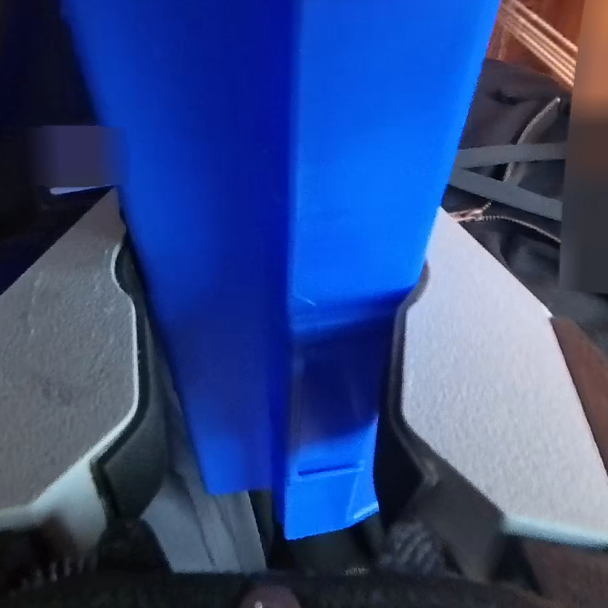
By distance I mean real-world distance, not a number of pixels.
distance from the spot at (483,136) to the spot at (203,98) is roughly 18 inches
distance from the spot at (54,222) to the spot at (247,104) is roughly 7 inches
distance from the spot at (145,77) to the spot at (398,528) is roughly 2 inches
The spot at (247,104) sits 3 inches from the camera.
